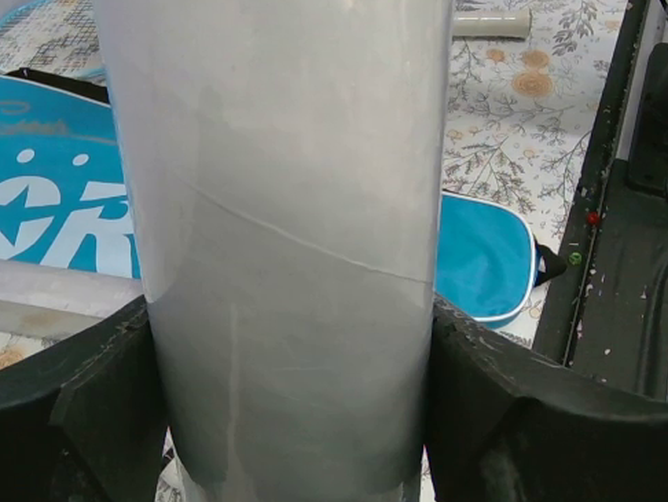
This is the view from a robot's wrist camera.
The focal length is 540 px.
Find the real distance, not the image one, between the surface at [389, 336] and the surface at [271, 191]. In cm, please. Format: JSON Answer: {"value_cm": 3.5}
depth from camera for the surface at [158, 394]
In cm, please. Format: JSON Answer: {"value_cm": 11.9}
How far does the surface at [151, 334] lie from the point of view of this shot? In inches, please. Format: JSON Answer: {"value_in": 4.4}
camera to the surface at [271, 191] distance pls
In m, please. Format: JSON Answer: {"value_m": 0.078}
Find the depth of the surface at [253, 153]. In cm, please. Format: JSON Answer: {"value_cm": 7.6}
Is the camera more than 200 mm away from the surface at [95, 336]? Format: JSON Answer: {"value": false}
